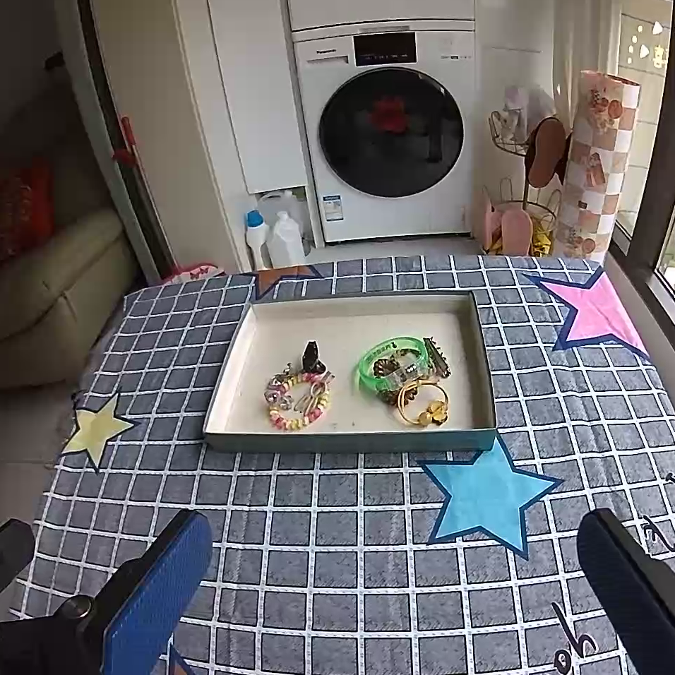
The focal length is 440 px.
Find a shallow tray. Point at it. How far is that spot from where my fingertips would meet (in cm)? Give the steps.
Where the fingertips would meet: pixel (396, 510), depth ≈ 12.9 cm
Shallow tray: pixel (272, 333), depth ≈ 54.8 cm
Forward = object depth - fingertip depth = 54.8 - 12.9 = 41.9 cm
Right of the fingertips ≈ -15.7 cm
Down from the fingertips ≈ -11.0 cm
Total distance = √(forward² + right² + down²) = √(41.9² + (-15.7)² + (-11.0)²) = 46.1 cm
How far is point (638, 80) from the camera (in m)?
1.00
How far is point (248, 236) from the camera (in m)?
1.46
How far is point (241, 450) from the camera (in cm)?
43.1
